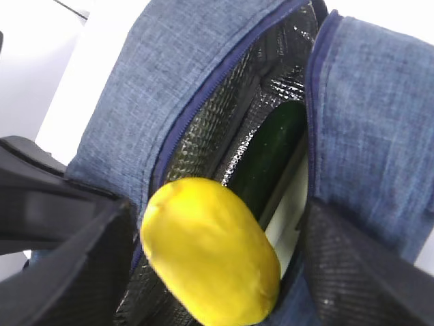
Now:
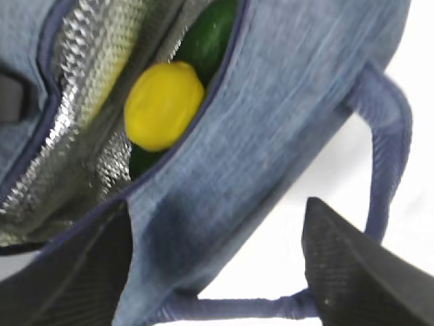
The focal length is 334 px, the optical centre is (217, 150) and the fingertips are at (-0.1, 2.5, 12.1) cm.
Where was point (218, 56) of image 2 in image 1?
[286, 156]
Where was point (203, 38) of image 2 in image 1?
[270, 140]
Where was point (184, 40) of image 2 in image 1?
[252, 140]
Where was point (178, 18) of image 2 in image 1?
[244, 122]
